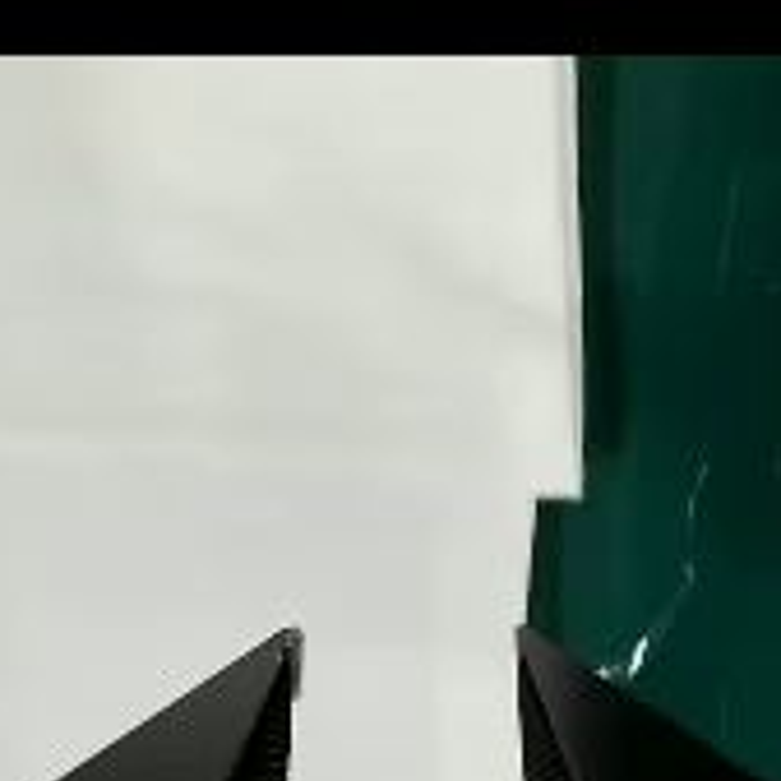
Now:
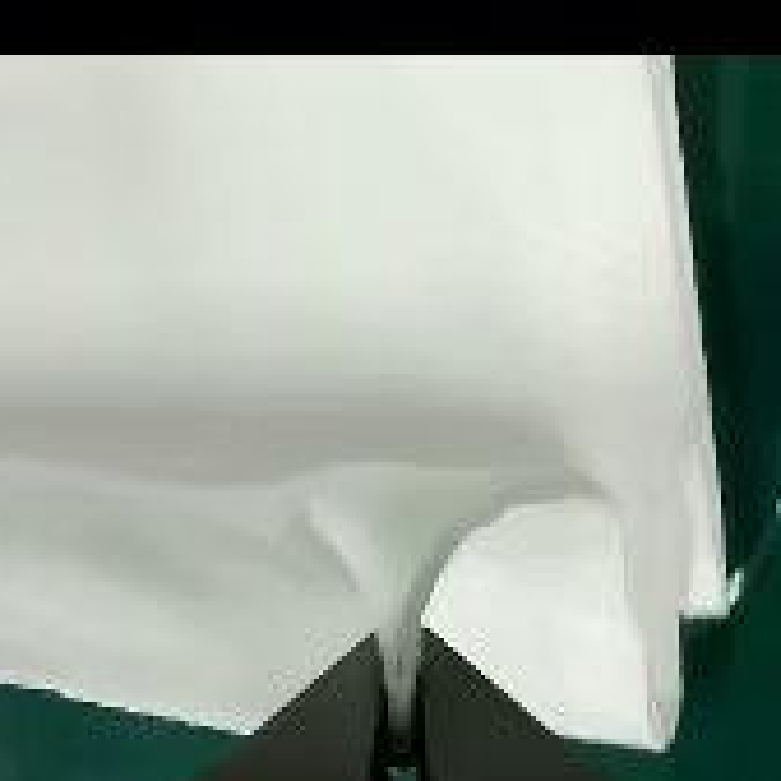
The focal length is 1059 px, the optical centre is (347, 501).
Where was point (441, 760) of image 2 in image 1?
on the gripper
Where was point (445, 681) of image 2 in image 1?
on the gripper
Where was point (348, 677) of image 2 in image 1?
on the gripper
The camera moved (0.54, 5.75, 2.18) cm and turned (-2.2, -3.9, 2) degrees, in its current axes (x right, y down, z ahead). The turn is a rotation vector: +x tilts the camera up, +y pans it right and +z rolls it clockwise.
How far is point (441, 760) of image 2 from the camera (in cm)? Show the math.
Match in image 1: it moves with the camera, so can't triangulate
Estimated depth ≈ 12.4 cm
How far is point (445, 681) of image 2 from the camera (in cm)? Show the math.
Match in image 1: it moves with the camera, so can't triangulate
Estimated depth ≈ 14.5 cm
